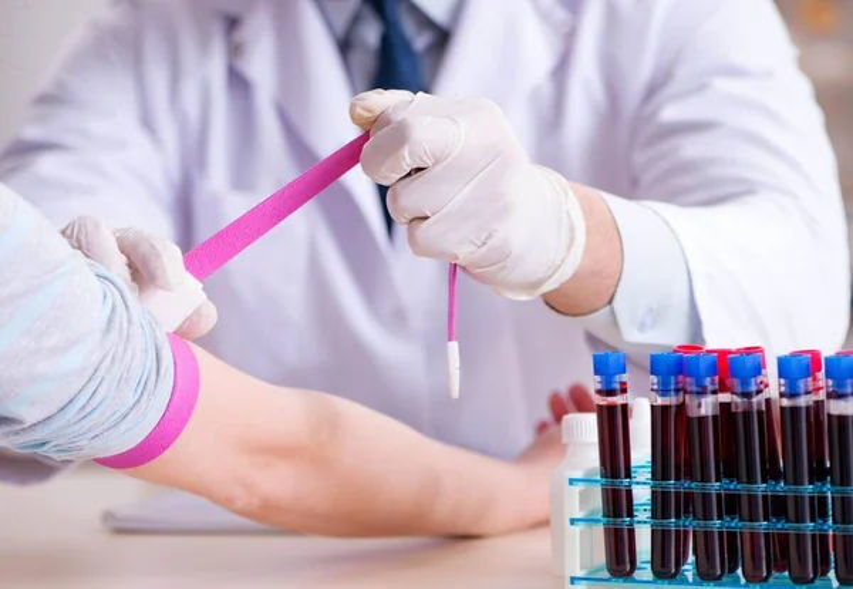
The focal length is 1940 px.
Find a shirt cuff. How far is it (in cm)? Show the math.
Position in the image: (647, 286)
Edge pixels: (641, 204), (650, 349)
Span in the image = √((650 − 641)² + (349 − 204)²) = 145 px
Actual span ≈ 8.7 cm
Distance from the camera = focal length × actual span / span in the image = 1940 × 8.7 / 145 = 116.4 cm
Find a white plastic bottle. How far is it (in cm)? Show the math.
Position in the image: (573, 497)
Edge pixels: (565, 576), (582, 413)
Span in the image = √((582 − 565)² + (576 − 413)²) = 164 px
Actual span ≈ 8.2 cm
Distance from the camera = focal length × actual span / span in the image = 1940 × 8.2 / 164 = 97.0 cm
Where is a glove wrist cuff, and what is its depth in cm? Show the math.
Position in the image: (563, 239)
Edge pixels: (543, 293), (567, 181)
Span in the image = √((567 − 543)² + (293 − 181)²) = 115 px
Actual span ≈ 6.2 cm
Distance from the camera = focal length × actual span / span in the image = 1940 × 6.2 / 115 = 104.6 cm
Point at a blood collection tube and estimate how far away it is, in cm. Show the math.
Position in the image: (751, 463)
Edge pixels: (745, 354), (757, 582)
Span in the image = √((757 − 745)² + (582 − 354)²) = 228 px
Actual span ≈ 10.2 cm
Distance from the camera = focal length × actual span / span in the image = 1940 × 10.2 / 228 = 86.8 cm
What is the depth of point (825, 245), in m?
1.27
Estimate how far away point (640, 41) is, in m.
1.29
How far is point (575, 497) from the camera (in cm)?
91.2
